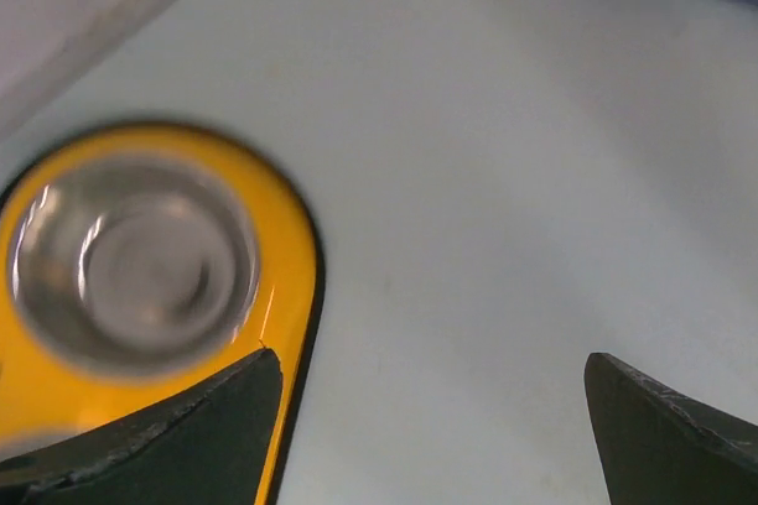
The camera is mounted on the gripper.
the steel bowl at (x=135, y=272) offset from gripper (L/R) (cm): 19.5 left
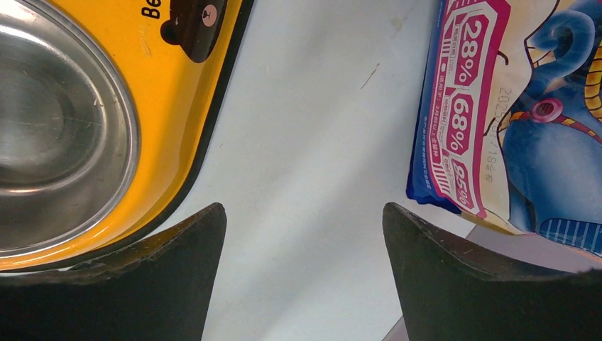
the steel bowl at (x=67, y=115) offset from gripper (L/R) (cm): 14.3 left
